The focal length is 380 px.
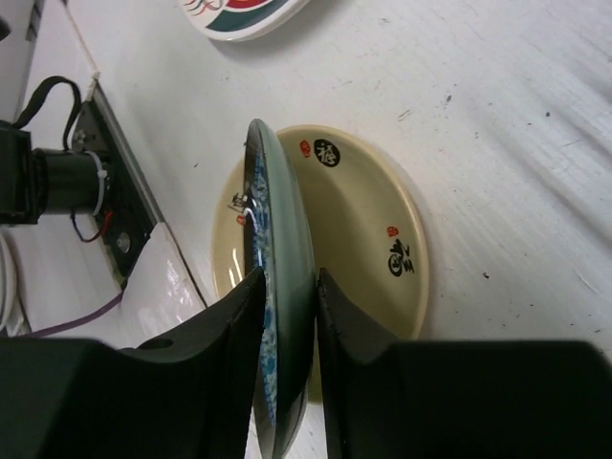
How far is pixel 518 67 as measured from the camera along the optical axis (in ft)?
0.483

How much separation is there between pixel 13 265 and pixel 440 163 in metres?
0.763

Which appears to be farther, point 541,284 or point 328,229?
point 328,229

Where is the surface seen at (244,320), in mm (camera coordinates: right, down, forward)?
(-16, 23, 99)

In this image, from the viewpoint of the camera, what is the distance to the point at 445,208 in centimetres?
16.9

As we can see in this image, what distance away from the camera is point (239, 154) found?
0.848 feet

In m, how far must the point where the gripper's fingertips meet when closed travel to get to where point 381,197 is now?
0.064

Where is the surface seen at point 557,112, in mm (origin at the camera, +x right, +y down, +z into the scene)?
(95, -46, 140)

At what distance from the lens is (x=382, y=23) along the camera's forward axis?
185mm

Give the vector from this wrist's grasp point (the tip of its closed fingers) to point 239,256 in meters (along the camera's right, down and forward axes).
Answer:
(-0.039, -0.002, 0.103)

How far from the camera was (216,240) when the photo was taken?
26.0 cm

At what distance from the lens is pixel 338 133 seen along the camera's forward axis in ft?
0.608

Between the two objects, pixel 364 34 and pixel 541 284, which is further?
pixel 364 34

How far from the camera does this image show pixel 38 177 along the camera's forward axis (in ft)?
1.045

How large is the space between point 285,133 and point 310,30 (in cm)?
6.3

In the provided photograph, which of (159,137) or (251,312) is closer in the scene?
(251,312)

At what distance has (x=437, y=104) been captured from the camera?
16.9 centimetres

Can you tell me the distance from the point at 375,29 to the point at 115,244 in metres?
0.324

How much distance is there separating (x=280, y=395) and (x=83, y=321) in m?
0.327

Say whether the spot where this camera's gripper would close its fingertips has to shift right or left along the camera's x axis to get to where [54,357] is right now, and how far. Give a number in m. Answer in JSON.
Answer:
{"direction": "left", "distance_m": 0.016}

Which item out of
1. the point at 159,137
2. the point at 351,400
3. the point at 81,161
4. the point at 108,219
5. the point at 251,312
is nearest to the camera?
the point at 351,400

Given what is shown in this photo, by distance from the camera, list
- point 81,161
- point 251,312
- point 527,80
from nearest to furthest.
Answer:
point 251,312 → point 527,80 → point 81,161

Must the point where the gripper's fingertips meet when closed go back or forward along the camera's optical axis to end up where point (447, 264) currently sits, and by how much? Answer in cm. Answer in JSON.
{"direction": "forward", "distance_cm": 2.0}

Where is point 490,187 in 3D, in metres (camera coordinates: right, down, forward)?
(0.077, -0.020, 0.156)

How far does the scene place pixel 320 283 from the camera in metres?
0.127

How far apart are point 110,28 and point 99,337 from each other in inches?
13.35
